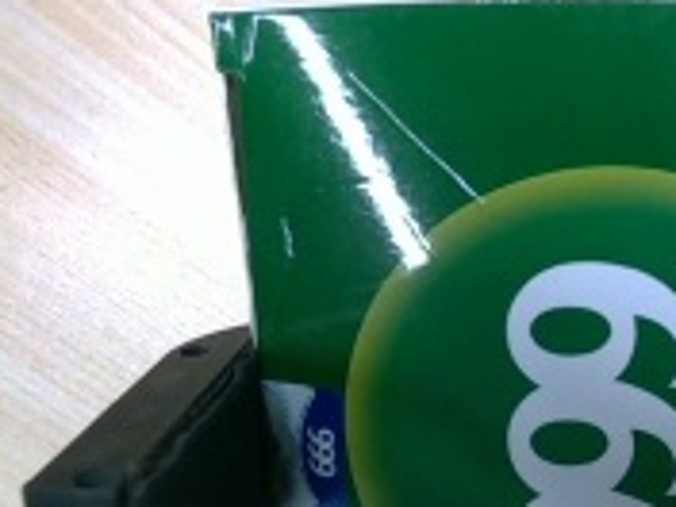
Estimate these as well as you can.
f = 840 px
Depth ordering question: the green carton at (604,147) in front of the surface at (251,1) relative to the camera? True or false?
true
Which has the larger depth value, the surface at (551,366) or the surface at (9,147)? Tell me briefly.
The surface at (9,147), it's more distant.
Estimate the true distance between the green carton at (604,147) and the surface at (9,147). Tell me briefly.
Best guess: 141 mm.
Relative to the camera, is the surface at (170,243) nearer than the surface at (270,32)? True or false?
false
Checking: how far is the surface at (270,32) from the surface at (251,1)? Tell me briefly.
Looks like 89 mm.
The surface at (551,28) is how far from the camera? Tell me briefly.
74 mm, roughly.
